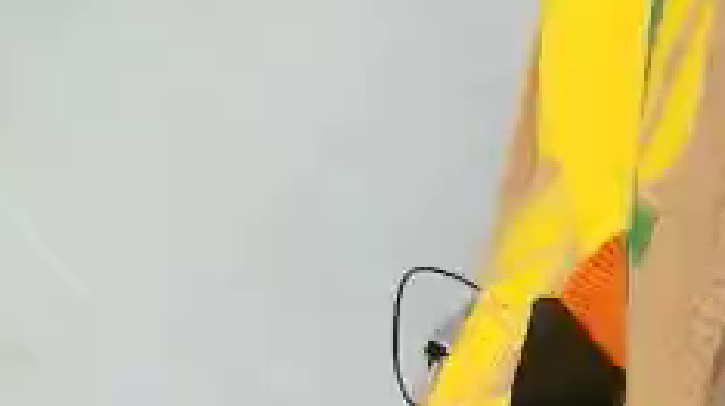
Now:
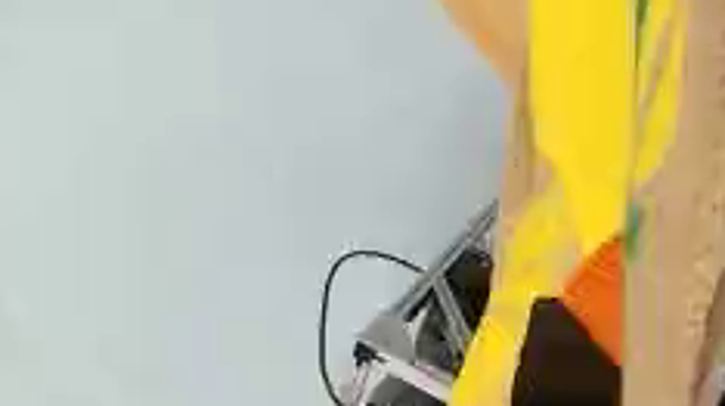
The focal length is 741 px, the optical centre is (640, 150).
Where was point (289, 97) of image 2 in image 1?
[374, 76]
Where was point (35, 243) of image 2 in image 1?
[117, 242]
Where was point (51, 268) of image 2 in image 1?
[130, 267]
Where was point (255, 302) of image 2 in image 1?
[330, 291]
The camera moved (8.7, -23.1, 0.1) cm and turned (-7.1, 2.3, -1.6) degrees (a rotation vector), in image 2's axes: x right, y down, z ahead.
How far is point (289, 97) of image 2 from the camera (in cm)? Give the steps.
In image 1: (374, 76)
Lens distortion: small
With the camera's turn undone = (374, 76) rotated by (7.1, -2.3, 1.6) degrees = (337, -28)
Disparity in y = -28 - 97 = -125 px
Pixels from centre = -28 - 150 = -178 px
Depth = (focal length × move down - pixels from centre × move ahead) / disparity = (741 × (-23.1) - (-178) × 0.1) / (-125) = (-17117.1 - (-17.8)) / (-125) = -17099.3 / (-125) = 136.8 cm
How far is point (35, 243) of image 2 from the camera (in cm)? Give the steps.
In image 1: (117, 242)
Lens distortion: small
With the camera's turn undone = (117, 242) rotated by (7.1, -2.3, 1.6) degrees = (74, 136)
Disparity in y = 136 - 243 = -107 px
Pixels from centre = 136 - 150 = -14 px
Depth = (focal length × move down - pixels from centre × move ahead) / disparity = (741 × (-23.1) - (-14) × 0.1) / (-107) = (-17117.1 - (-1.4)) / (-107) = -17115.7 / (-107) = 160.0 cm
